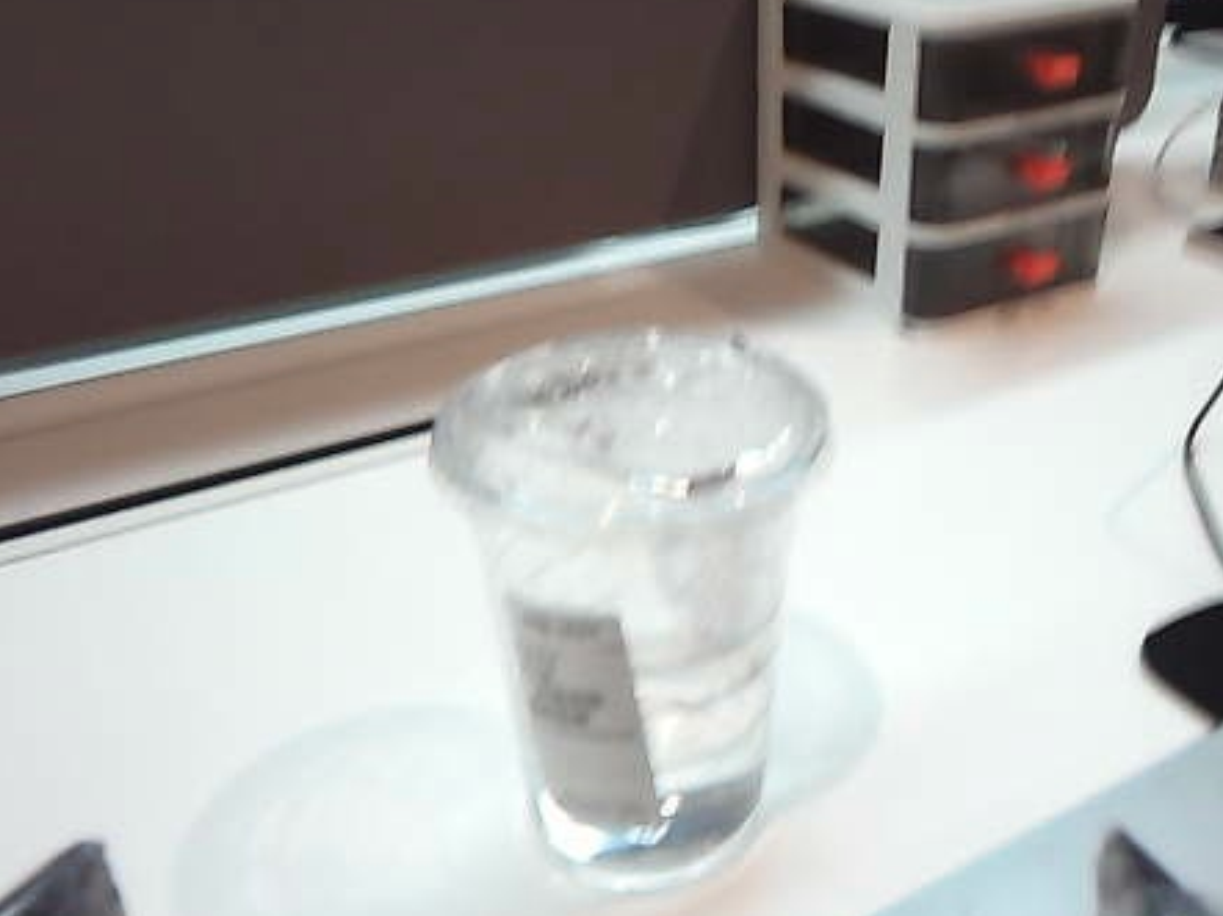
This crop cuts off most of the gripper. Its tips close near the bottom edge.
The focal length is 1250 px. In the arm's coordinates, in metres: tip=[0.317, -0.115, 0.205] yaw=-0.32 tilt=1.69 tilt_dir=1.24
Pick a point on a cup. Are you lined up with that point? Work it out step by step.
Cup: at (629, 469)
Spot straight below the gripper: below the picture
Gap right in the picture: about -0.015 m
Gap up in the picture: about 0.178 m
Picture right, in the arm's axes = (cos(yaw), sin(yaw)) = (cos(-0.32), sin(-0.32)) = (0.949, -0.315)
Picture up, in the arm's axes = (-sin(yaw), cos(yaw)) = (0.315, 0.949)
Move = gap right * picture right + gap up * picture up = -0.015 * (0.949, -0.315) + 0.178 * (0.315, 0.949) = (0.042, 0.174) m
New position = tip + move = (0.317, -0.115) + (0.042, 0.174) = (0.359, 0.059) m
Distance to move = sqrt(0.042^2 + 0.174^2) = 0.179 m
Lined up (within 0.02 m)? 0.179 >= 0.02, so no
